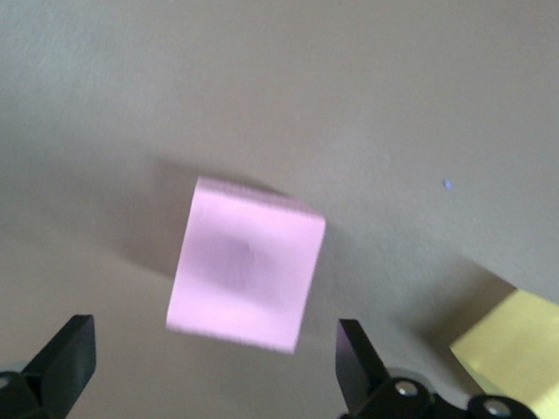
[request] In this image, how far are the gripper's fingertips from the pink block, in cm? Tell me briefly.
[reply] The gap between the jaw tips and the pink block is about 4.2 cm.
